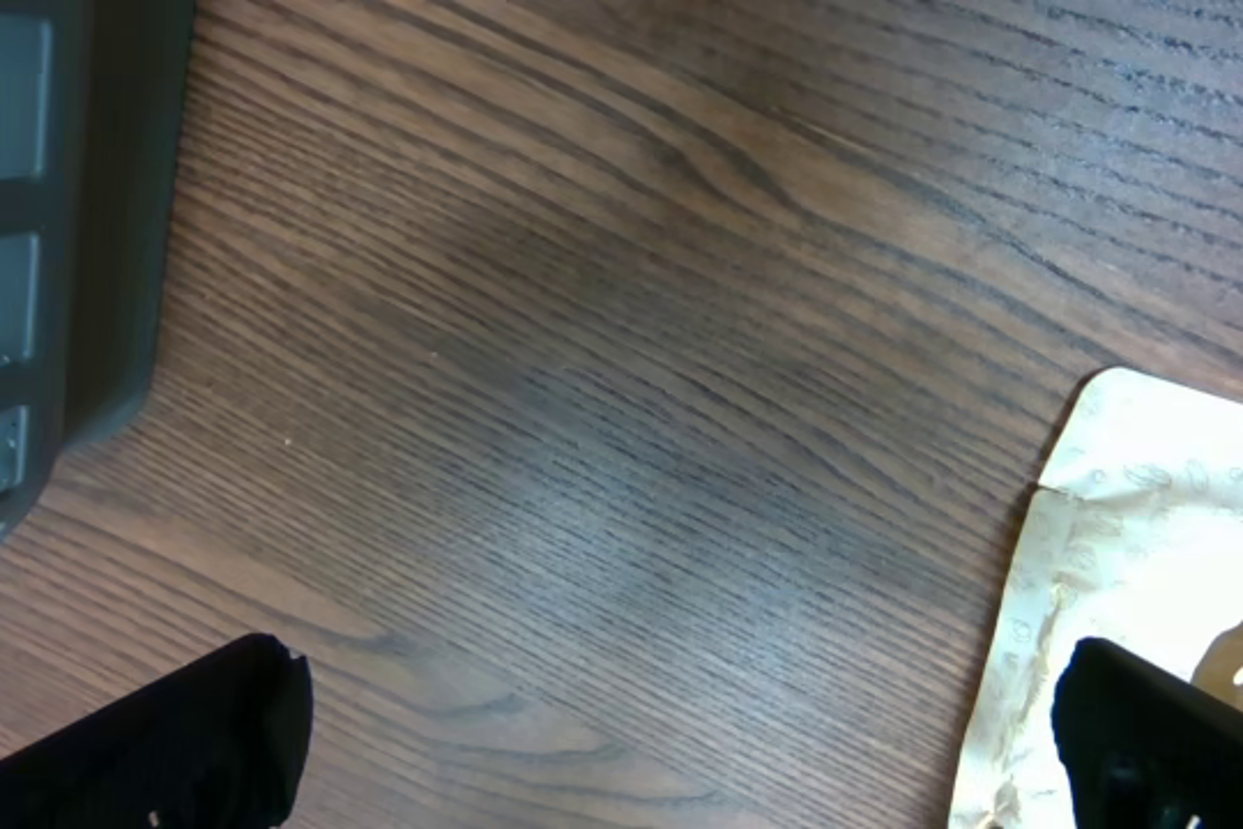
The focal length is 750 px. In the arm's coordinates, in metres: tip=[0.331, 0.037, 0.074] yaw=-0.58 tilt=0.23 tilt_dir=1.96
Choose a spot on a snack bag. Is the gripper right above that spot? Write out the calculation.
Snack bag: pixel (1161, 574)
Spot straight below the gripper: (722, 454)
Offset right in the image ≈ 0.092 m
Offset up in the image ≈ -0.014 m
Image right, in the arm's axes = (cos(yaw), sin(yaw)) = (cos(-0.58), sin(-0.58)) = (0.836, -0.548)
Image up, in the arm's axes = (-sin(yaw), cos(yaw)) = (0.548, 0.836)
Move = offset right · image right + offset up · image up = 0.092 · (0.836, -0.548) + (-0.014) · (0.548, 0.836) = (0.069, -0.062) m
New position = tip + move = (0.331, 0.037) + (0.069, -0.062) = (0.400, -0.025) m
Distance to move = √(0.069² + (-0.062)²) = 0.093 m
Lined up (within 0.02 m)? 0.093 ≥ 0.02, so no
